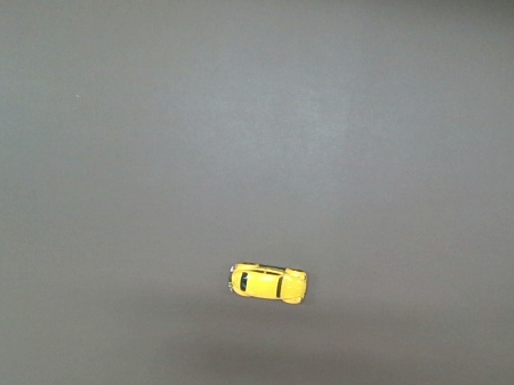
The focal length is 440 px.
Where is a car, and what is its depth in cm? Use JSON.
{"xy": [268, 285], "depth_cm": 60.6}
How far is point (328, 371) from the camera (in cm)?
65.3
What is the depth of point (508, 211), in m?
0.633
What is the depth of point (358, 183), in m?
0.629
